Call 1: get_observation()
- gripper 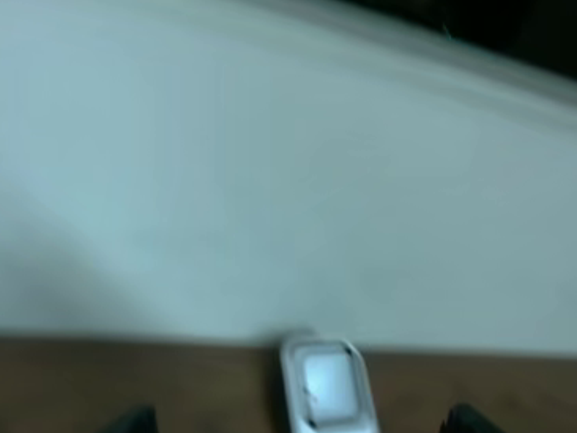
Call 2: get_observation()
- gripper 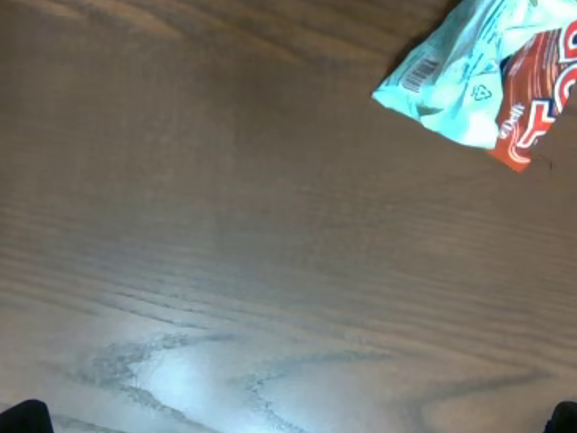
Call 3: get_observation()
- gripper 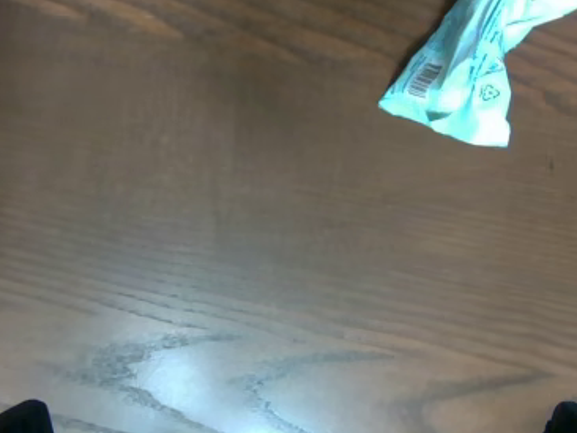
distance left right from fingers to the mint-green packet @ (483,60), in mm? right 105
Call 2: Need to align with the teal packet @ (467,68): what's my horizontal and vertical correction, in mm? right 96, up 37
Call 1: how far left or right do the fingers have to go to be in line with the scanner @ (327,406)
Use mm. right 28
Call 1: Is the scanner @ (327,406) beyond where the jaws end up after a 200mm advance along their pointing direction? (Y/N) Y
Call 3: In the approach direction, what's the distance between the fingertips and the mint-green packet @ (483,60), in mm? 236
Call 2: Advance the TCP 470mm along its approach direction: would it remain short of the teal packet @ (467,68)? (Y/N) N
